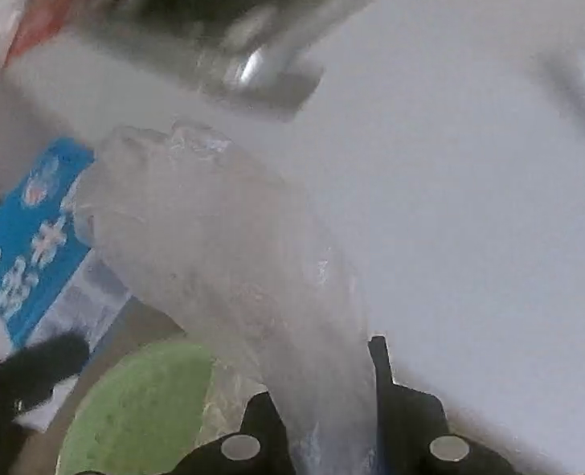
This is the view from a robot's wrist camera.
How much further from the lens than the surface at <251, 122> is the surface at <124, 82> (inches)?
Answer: 3.3 in
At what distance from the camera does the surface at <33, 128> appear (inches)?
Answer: 52.0 in
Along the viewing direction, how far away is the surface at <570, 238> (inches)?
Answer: 8.0 in
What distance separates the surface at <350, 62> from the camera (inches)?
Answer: 12.6 in
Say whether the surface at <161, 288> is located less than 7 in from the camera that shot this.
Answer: Yes
